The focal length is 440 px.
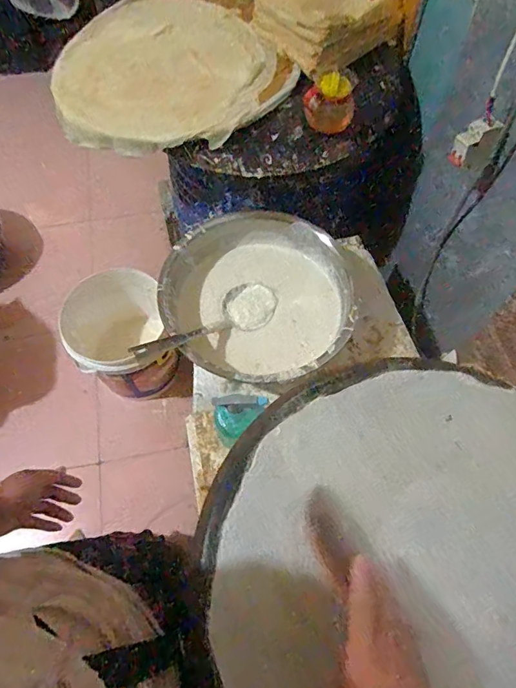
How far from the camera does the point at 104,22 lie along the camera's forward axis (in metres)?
0.96

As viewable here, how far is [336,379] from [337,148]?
56.5 cm

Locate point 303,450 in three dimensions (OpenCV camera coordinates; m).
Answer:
(0.057, 0.134, 0.550)

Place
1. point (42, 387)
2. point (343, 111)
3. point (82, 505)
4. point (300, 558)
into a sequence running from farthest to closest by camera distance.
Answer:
point (42, 387) > point (82, 505) > point (343, 111) > point (300, 558)

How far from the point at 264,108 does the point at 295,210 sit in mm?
211

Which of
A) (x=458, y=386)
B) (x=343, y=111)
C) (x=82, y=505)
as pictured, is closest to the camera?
(x=458, y=386)

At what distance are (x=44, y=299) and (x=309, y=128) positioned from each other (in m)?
1.25

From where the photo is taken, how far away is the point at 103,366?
119.2 cm

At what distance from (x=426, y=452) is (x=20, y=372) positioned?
1424mm

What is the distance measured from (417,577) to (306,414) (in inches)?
8.70

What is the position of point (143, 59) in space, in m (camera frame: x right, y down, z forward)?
(-0.274, -0.681, 1.047)

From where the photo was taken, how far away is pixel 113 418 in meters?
1.45

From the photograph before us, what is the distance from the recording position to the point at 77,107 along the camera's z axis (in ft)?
3.56

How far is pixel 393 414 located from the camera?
57.5cm

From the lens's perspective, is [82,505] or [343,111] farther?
[82,505]

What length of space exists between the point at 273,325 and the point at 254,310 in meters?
0.06

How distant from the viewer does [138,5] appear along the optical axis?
0.93 metres

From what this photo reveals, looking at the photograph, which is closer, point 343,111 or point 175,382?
point 343,111

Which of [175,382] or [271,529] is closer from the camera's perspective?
[271,529]

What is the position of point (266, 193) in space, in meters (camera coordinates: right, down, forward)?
(0.019, -0.328, 0.957)

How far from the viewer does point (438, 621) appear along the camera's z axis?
470mm

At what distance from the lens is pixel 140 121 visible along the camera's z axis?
1181 millimetres

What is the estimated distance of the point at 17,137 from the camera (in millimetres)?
1659
